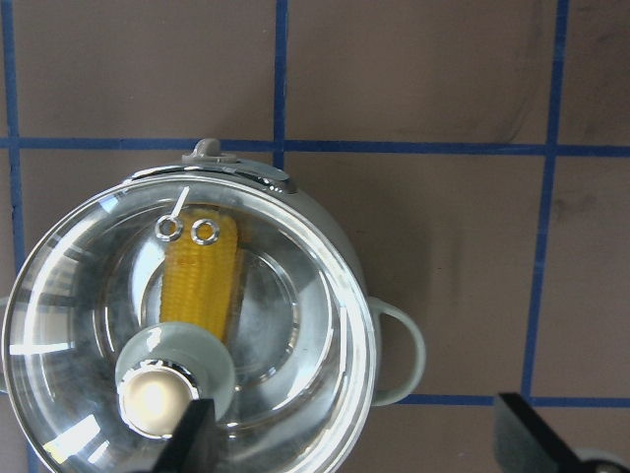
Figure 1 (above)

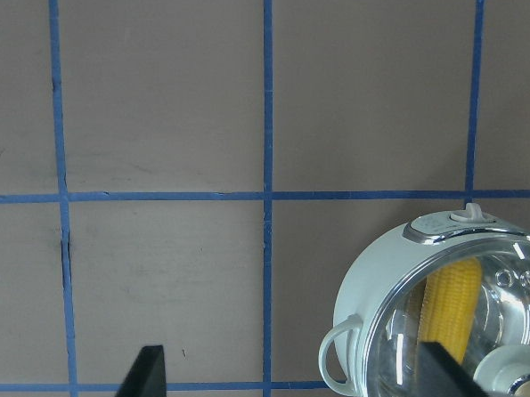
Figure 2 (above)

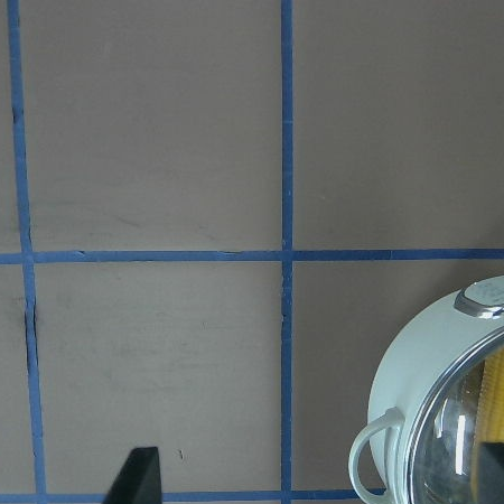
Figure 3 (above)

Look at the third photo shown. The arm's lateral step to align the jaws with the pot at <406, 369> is 92 millimeters to the right.
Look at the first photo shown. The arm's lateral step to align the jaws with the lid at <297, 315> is 30 millimeters to the left.
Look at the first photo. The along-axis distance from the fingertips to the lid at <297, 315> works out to 223 millimeters.
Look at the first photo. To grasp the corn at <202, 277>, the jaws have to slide left.
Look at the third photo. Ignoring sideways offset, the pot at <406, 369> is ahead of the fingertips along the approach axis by 248 millimeters.
